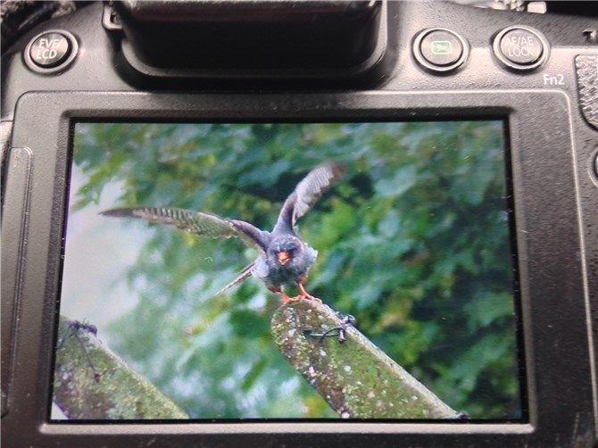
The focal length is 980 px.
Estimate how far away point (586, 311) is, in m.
0.13
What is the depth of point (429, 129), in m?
0.14
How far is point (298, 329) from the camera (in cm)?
13.6
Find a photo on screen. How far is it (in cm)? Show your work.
Pixel: (290, 274)
Opposite edges: (62, 277), (515, 270)
Apparent size = sqrt((515 - 62)^2 + (277 - 270)^2) = 453 px
Real size ≈ 6.3 cm
Distance from the camera = focal length * real size / apparent size = 980 * 6.3 / 453 = 13.6 cm
